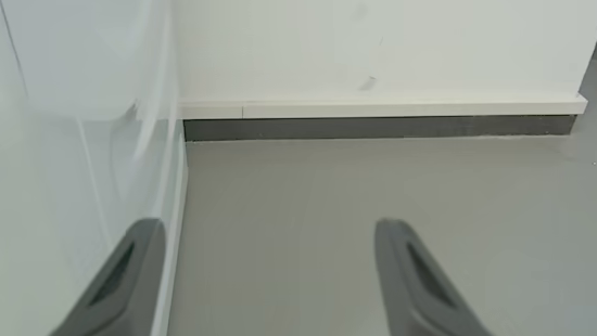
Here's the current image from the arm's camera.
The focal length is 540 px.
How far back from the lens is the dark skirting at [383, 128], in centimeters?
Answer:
96.2 centimeters
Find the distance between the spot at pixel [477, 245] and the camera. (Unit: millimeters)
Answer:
760 millimeters
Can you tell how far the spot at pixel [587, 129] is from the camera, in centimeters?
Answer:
102.0 centimeters
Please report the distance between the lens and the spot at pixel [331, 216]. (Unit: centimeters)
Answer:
80.4 centimeters
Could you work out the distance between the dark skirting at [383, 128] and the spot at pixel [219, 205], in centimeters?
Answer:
32.9 centimeters
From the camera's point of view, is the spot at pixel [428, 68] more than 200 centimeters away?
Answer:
No
